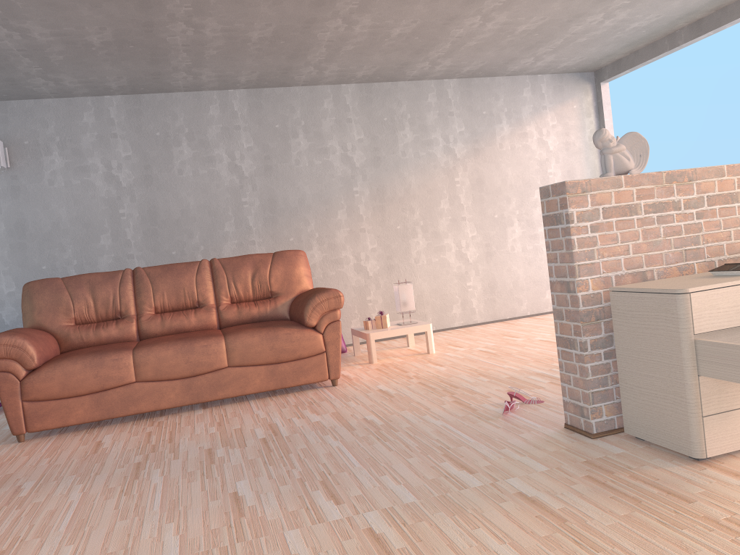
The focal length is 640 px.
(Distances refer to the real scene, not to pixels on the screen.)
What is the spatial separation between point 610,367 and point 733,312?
55 cm

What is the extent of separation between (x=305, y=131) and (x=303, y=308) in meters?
2.30

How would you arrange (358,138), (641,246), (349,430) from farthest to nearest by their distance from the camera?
(358,138), (349,430), (641,246)

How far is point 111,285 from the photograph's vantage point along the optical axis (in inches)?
182

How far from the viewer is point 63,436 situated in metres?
3.82

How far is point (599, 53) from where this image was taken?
609 centimetres

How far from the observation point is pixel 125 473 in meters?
2.94

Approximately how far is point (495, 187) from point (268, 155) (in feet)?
7.54

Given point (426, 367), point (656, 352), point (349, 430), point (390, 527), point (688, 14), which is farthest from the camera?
point (688, 14)

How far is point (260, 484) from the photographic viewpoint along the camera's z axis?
8.43ft

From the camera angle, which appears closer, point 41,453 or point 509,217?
point 41,453

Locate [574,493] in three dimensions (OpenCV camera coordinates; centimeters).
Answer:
(67, 71, 211)

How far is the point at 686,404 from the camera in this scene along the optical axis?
2243 mm

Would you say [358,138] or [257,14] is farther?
[358,138]

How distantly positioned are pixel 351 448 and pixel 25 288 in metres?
2.95

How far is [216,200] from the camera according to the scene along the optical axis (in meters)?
5.77

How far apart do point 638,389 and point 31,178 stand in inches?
196

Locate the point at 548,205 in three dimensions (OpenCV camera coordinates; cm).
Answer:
(76, -31, 272)

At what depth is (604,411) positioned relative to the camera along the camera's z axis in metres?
2.64

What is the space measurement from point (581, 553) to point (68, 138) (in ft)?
17.1

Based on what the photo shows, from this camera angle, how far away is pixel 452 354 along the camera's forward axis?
497cm

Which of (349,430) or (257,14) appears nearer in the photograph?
(349,430)

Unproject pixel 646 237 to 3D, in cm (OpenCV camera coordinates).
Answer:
(116, -17, 269)
